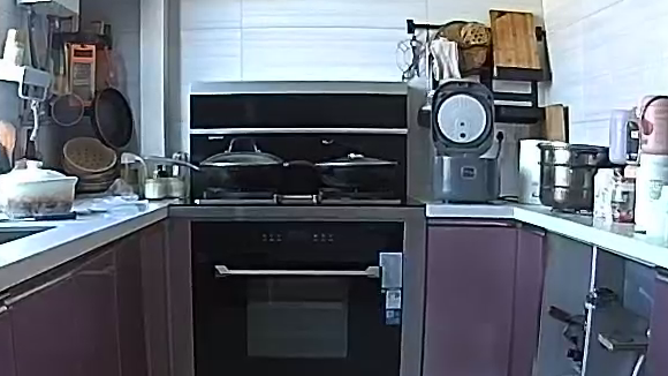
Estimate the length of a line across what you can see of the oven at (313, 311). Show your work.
Real size ≈ 86.2 cm
Edge pixels: (182, 311), (420, 311)
Apparent size = 420 − 182 = 238 px
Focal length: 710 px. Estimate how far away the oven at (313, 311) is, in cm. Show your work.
Depth = focal length × real size / apparent size = 710 × 86.2 / 238 = 257.2 cm
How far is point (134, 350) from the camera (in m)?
2.15
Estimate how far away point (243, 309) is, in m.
2.57
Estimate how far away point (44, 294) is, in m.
1.34
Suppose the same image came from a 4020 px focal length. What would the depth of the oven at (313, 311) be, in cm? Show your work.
Depth = focal length × real size / apparent size = 4020 × 86.2 / 238 = 1456.0 cm
